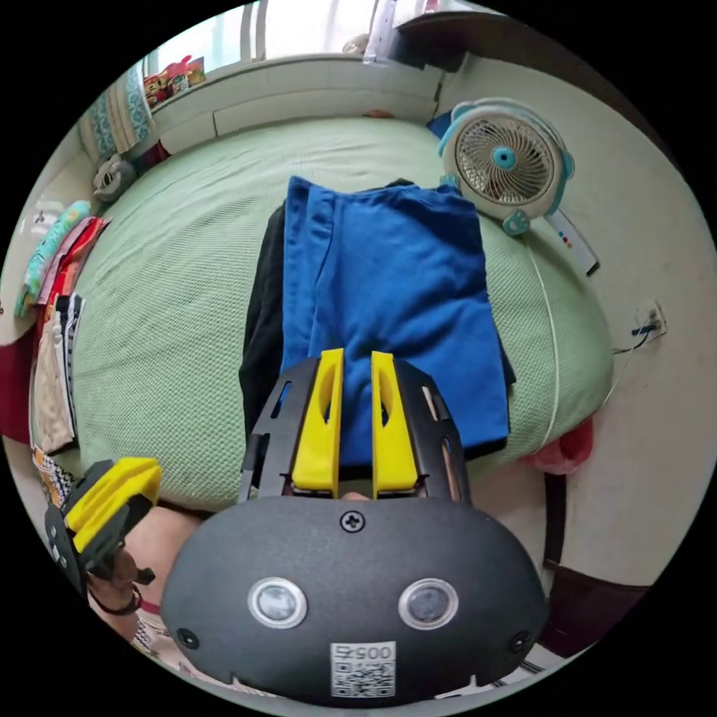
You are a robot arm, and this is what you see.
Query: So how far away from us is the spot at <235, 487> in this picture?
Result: 20.1 cm
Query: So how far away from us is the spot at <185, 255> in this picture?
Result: 29.1 cm
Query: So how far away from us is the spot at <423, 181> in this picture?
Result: 38.2 cm
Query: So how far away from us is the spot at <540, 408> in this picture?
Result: 25.6 cm
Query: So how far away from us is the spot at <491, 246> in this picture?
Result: 32.5 cm
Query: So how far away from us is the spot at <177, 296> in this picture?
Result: 26.4 cm
